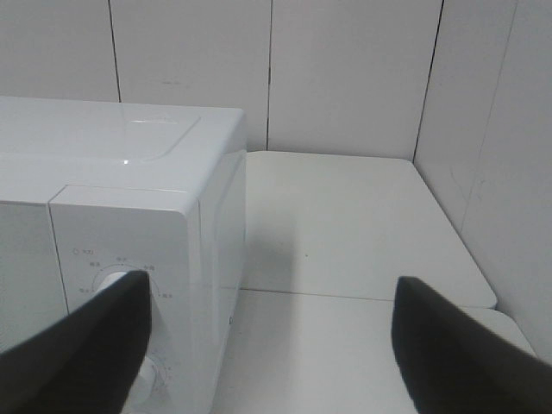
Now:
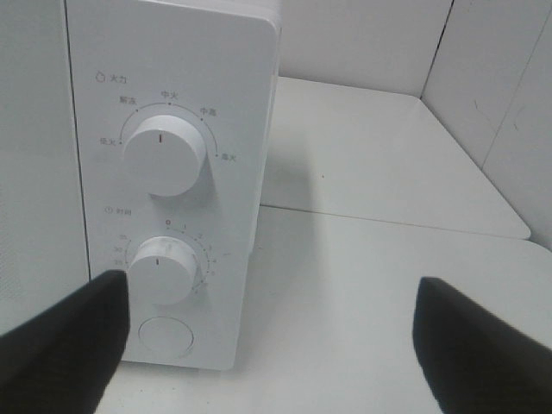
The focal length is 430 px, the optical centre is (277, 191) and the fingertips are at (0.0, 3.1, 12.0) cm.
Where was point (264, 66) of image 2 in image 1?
[181, 237]
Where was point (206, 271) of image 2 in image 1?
[165, 376]
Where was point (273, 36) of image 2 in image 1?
[184, 219]
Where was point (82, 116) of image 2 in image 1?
[65, 275]
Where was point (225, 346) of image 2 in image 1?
out of view
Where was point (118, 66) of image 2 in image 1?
[87, 244]
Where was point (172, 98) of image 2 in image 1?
[123, 261]
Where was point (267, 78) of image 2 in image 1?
[185, 244]
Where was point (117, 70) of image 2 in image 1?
[86, 246]
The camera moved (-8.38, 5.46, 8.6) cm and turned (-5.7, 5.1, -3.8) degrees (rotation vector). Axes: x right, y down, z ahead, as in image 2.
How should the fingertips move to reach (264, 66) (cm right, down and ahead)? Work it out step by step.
In image 1: (181, 237)
Lens distortion: small
With the camera's turn undone = (181, 237) rotated by (5.7, -5.1, 3.8) degrees = (139, 187)
Parallax in x = 139 - 264 = -125 px
Pixels from centre = 139 - 277 = -138 px
Depth = (focal length × move right - pixels from centre × move ahead) / parallax = (430 × (-8.38) - (-138) × 8.6) / (-125) = (-3603.4 - (-1186.8)) / (-125) = -2416.6 / (-125) = 19.3 cm
Right of the camera = (x - centre x) × depth / focal length = (264 - 277) × 19.3 / 430 = -0.6 cm
Down from the camera = (y - centre y) × depth / focal length = (66 - 191) × 19.3 / 430 = -5.6 cm
From the fingertips = (right, down, depth) - fingertips = (-0.6, -5.6, 19.3) - (0.0, 3.1, 12.0) = (-0.6, -8.7, 7.3) cm
Between the fingers? no
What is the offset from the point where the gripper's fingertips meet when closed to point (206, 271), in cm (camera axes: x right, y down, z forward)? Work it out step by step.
In image 1: (165, 376)
Lens distortion: small
With the camera's turn undone = (165, 376) rotated by (5.7, -5.1, 3.8) degrees = (117, 323)
Parallax in x = 117 - 206 = -89 px
Pixels from centre = 117 - 277 = -160 px
Depth = (focal length × move right - pixels from centre × move ahead) / parallax = (430 × (-8.38) - (-160) × 8.6) / (-89) = (-3603.4 - (-1376)) / (-89) = -2227.4 / (-89) = 25.0 cm
Right of the camera = (x - centre x) × depth / focal length = (206 - 277) × 25.0 / 430 = -4.1 cm
Down from the camera = (y - centre y) × depth / focal length = (271 - 191) × 25.0 / 430 = 4.7 cm
From the fingertips = (right, down, depth) - fingertips = (-4.1, 4.7, 25.0) - (0.0, 3.1, 12.0) = (-4.1, 1.6, 13.0) cm
Between the fingers? no
